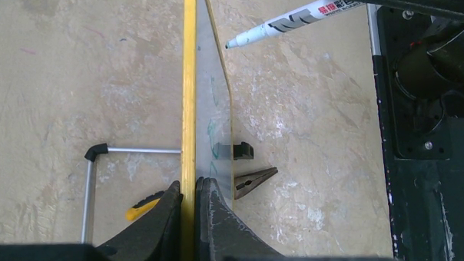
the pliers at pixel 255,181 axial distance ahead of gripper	4.4 in
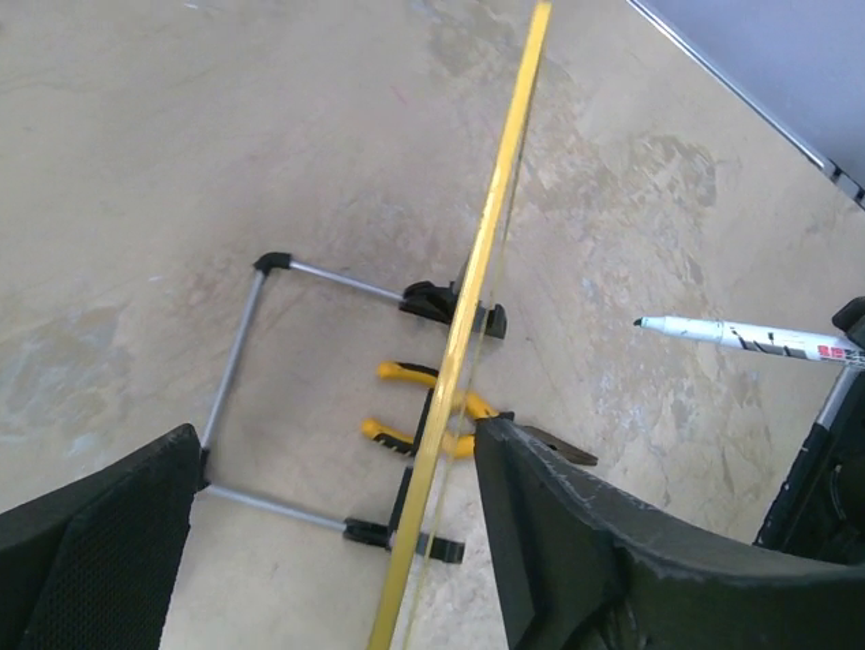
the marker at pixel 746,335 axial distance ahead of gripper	2.6 in
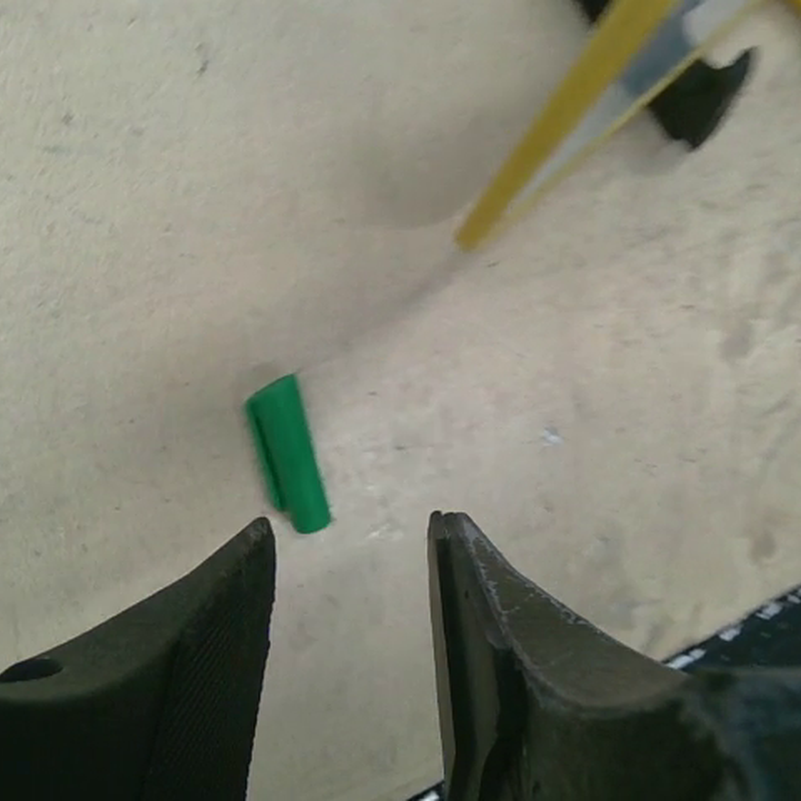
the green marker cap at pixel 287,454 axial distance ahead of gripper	1.4 in
